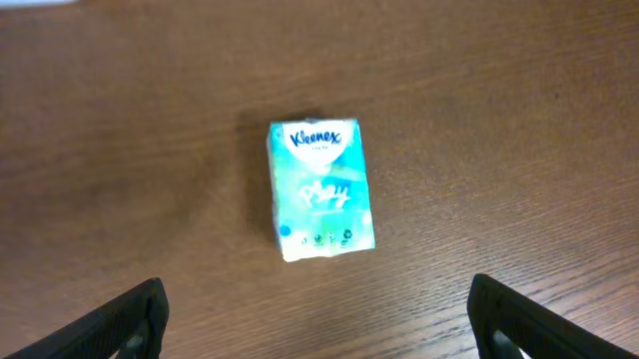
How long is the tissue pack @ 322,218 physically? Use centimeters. 7.5 cm
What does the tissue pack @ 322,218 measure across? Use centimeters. 5.2 cm
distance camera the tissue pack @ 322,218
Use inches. 6.9 in
